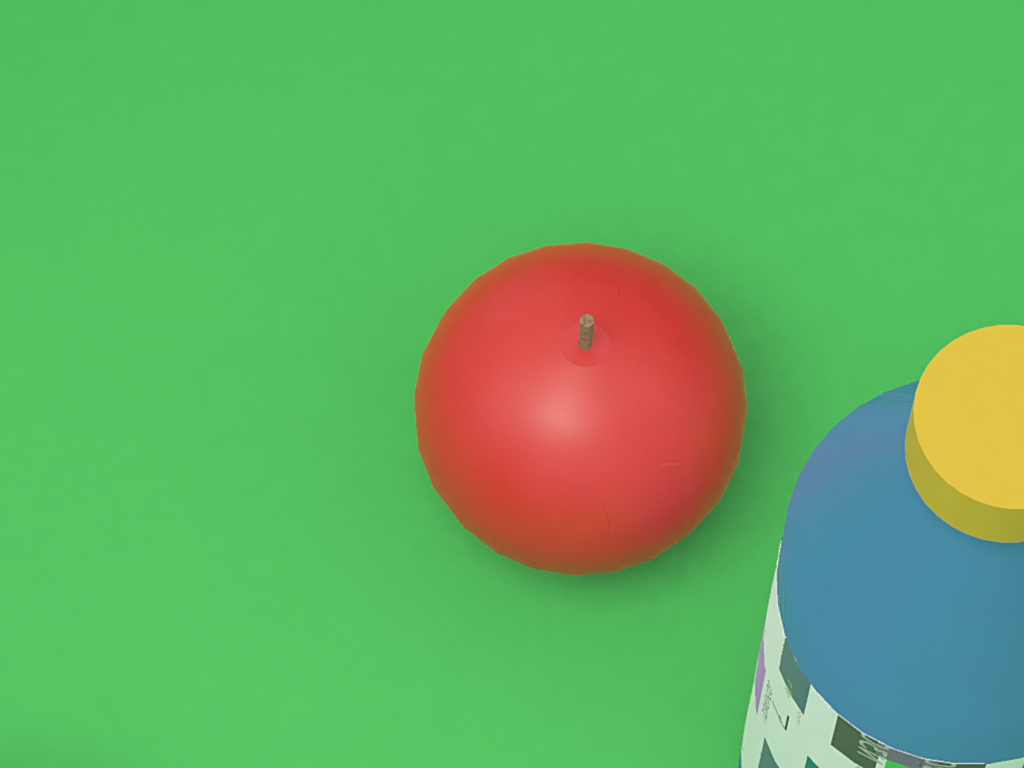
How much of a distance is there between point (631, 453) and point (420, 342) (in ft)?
0.256

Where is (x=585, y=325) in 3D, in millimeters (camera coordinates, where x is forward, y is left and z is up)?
(756, -13, 10)

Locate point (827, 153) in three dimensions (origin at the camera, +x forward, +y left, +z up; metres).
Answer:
(0.846, -0.063, 0.046)

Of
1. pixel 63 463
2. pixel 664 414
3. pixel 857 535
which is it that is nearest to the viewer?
pixel 857 535

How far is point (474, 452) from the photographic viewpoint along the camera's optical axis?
0.769m

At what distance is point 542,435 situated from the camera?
0.763 m

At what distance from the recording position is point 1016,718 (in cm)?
66.9

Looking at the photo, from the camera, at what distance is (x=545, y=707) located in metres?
0.797

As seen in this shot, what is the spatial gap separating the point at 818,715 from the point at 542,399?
0.095 m

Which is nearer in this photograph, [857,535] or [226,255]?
[857,535]

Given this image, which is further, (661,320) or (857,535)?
(661,320)

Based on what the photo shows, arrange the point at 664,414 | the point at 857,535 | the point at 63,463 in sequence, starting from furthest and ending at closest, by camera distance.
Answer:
the point at 63,463, the point at 664,414, the point at 857,535

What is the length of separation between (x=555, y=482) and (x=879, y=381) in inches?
3.55

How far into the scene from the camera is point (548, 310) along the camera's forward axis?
2.523 ft

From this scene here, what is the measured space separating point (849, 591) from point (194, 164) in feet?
0.735

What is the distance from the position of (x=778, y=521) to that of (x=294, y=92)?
13.1cm

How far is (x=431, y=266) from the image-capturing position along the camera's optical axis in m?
0.834

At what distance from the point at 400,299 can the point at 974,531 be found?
217mm

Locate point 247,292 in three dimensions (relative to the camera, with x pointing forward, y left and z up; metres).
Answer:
(0.831, 0.052, 0.018)

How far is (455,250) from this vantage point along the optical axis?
836 millimetres

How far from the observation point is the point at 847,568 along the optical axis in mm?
666

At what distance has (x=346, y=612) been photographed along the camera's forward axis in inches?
31.66
